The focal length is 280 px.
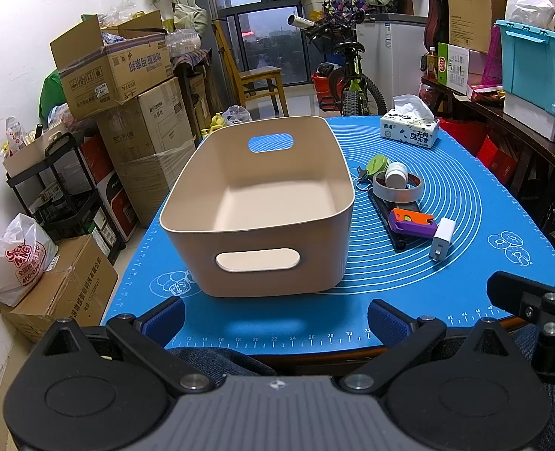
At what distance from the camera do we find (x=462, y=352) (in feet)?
0.20

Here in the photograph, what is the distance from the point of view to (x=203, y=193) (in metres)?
0.41

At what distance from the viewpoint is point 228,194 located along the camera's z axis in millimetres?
503

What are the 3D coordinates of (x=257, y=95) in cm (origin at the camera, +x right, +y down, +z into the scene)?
(-16.1, -102.9, 205.1)

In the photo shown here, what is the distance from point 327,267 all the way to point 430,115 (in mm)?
498

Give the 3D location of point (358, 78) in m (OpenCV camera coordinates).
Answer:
(0.353, -0.645, 1.072)

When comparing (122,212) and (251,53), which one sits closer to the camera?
(122,212)

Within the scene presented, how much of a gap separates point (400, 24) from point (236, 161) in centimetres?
142.1

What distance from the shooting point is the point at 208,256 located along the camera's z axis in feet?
0.87

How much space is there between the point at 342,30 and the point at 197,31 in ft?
3.24

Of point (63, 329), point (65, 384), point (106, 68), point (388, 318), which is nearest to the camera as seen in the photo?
point (65, 384)

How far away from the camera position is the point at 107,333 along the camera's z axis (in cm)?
7.8

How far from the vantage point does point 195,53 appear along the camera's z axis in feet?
4.43

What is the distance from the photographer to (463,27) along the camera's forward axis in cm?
77.8

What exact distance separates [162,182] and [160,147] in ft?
0.50

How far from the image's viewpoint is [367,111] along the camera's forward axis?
3.349 ft

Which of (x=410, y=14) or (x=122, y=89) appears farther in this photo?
(x=410, y=14)
